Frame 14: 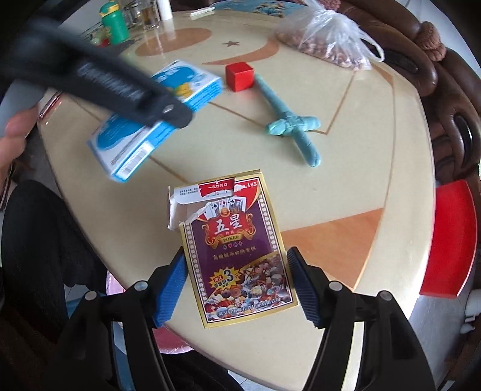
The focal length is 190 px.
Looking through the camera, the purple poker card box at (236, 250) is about 10.3 cm away.
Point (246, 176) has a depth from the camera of 11.7 cm.
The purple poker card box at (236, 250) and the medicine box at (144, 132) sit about 9.9 cm from each other.
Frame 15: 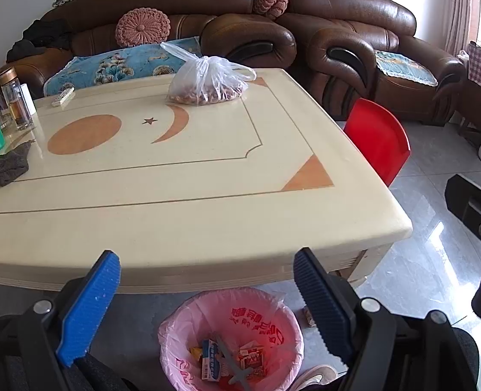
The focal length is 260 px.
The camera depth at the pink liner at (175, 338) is 44.7 cm.
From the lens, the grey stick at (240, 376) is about 50.2 cm away.
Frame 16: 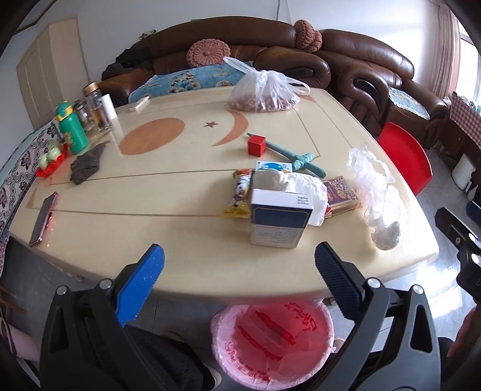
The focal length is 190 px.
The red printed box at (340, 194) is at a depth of 25.8 cm.
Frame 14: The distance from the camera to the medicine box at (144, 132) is 11.0 cm.
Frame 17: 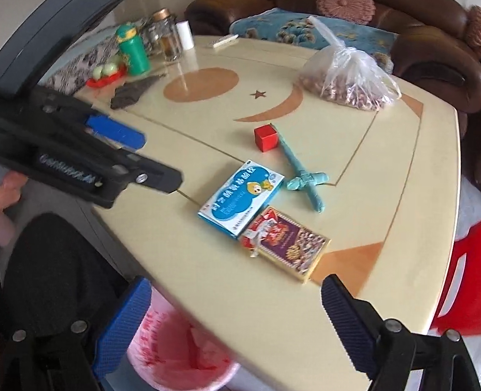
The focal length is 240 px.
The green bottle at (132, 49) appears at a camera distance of 63.1 cm.
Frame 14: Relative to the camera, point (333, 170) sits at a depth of 17.3 cm.
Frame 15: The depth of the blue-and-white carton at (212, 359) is 55.8 cm.
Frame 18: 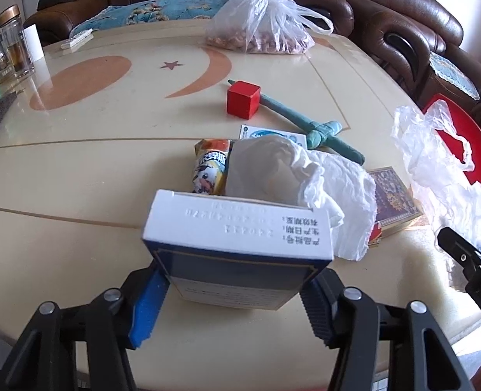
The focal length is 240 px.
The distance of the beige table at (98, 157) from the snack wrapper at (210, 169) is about 13.0 cm.
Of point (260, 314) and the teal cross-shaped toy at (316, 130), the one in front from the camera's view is point (260, 314).
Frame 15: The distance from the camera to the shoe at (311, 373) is 54.8 cm.
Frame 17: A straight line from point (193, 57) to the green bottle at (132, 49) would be 21.4 cm long.
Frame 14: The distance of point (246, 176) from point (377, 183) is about 16.4 cm.
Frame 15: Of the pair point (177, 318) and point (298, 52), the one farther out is point (298, 52).
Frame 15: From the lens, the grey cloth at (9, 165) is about 42.8 cm away.
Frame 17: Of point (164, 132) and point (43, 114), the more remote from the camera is point (164, 132).
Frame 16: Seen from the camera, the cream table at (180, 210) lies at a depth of 28.0 cm.
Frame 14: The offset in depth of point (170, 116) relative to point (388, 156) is -8.1 cm.
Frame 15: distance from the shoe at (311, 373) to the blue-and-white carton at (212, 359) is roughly 26.0 cm
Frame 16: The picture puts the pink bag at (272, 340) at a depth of 46.5 cm.
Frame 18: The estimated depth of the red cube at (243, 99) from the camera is 23.4 cm.
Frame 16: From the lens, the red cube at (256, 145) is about 33.9 cm away.
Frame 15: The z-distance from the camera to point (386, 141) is 62.1 cm.
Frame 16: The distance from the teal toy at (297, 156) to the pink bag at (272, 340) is 57.2 cm.
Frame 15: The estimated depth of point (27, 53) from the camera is 104.5 cm.
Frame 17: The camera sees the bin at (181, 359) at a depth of 51.2 cm.
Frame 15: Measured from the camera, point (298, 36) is 135.5 cm away.
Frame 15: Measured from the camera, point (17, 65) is 97.8 cm away.
